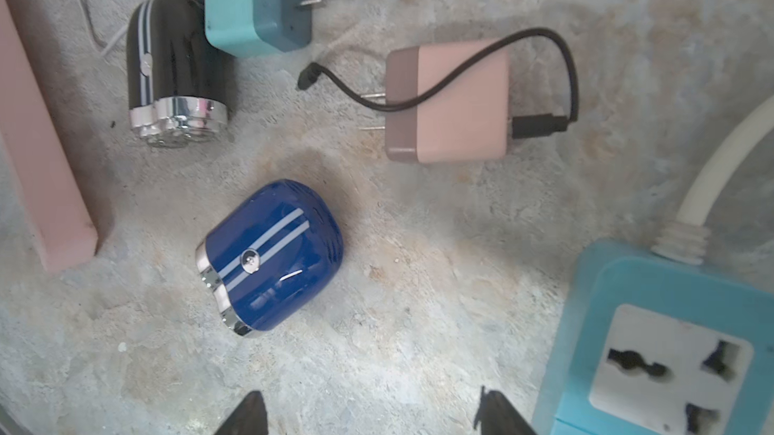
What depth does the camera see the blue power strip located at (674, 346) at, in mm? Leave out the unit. 106
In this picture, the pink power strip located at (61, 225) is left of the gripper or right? left
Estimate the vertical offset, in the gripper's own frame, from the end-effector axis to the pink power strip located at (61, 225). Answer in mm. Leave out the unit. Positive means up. -27
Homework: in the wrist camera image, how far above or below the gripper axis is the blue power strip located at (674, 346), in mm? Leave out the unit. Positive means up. +5
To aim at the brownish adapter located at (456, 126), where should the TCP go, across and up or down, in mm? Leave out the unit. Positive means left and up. [-31, +52]
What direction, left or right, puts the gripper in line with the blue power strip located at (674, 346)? right
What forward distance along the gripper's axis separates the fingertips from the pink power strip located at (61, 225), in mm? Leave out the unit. 138
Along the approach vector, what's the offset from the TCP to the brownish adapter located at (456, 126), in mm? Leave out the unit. 69
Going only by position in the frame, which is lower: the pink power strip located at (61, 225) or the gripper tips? the gripper tips
